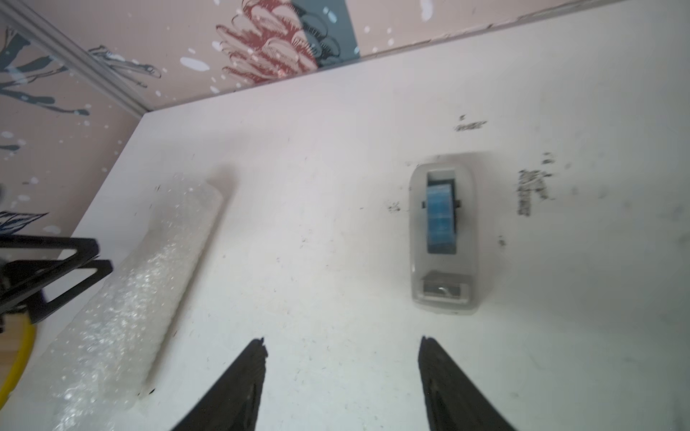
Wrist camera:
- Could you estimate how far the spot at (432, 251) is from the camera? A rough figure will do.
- About 202 millimeters.
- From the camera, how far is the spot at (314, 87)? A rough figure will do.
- About 408 millimeters.
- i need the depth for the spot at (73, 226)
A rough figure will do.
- About 572 millimeters.
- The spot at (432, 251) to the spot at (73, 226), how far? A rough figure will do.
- About 805 millimeters.
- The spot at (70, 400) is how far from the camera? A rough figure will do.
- About 248 millimeters.
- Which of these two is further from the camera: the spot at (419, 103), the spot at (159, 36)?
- The spot at (159, 36).
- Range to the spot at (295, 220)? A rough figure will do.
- About 311 millimeters.
